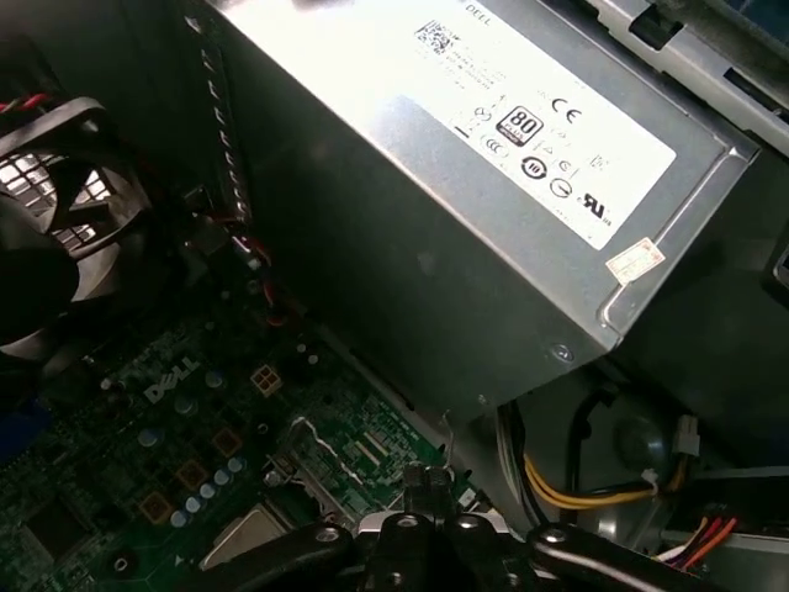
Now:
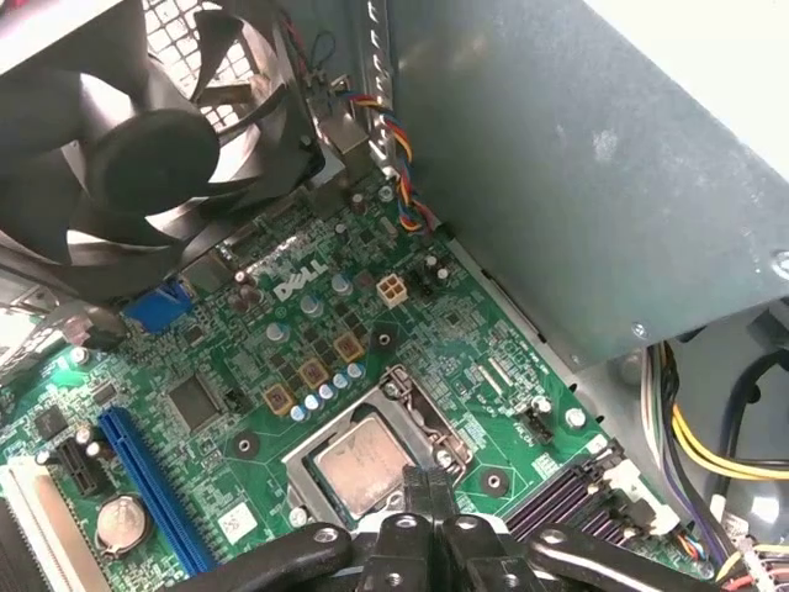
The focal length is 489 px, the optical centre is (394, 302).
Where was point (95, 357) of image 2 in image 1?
out of view
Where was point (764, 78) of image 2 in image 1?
[523, 223]
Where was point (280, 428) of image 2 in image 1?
[160, 538]
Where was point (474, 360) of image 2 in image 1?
[350, 437]
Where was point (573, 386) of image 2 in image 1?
[442, 447]
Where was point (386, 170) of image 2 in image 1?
[252, 264]
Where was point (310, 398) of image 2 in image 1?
[190, 501]
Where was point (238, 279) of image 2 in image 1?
[104, 387]
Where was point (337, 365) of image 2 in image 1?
[217, 461]
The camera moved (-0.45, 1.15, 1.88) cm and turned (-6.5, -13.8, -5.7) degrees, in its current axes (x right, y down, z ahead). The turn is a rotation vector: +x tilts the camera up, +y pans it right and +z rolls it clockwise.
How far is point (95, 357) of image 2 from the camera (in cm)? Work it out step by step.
In image 1: out of view, so can't triangulate
Depth by eye ~ 22.0 cm
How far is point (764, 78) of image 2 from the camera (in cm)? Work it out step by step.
In image 1: (523, 223)
Lens distortion: small
Without the rotation = (523, 223) rotated by (6.5, 13.8, 5.7) degrees = (677, 175)
Shift in y = 175 - 78 = 97 px
Pixels from centre = 175 - 302 = -127 px
Depth = (focal length * move down - pixels from centre * move ahead) / shift = (489 * 1.15 - (-127) * 1.88) / 97 = (562.35 - (-238.76)) / 97 = 801.11 / 97 = 8.3 cm
